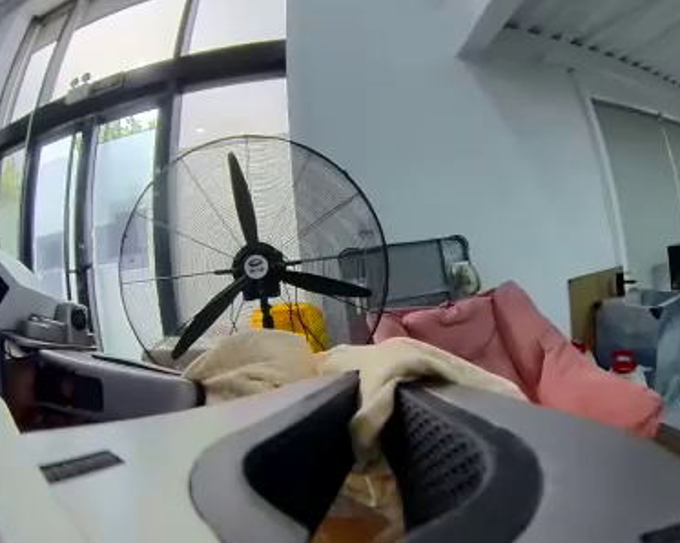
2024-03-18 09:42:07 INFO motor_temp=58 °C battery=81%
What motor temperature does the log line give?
The log line gives a motor temperature of 58 °C.
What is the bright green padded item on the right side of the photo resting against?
The padded item on the right is pink, not bright green.
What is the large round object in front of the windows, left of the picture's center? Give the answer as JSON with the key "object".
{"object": "fan"}
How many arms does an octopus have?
Eight arms
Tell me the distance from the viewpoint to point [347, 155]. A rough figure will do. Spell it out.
one hundred fifty-one centimetres
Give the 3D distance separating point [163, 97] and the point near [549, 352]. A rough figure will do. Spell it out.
two hundred ninety-two centimetres
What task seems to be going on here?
Gripping a cream-colored cloth
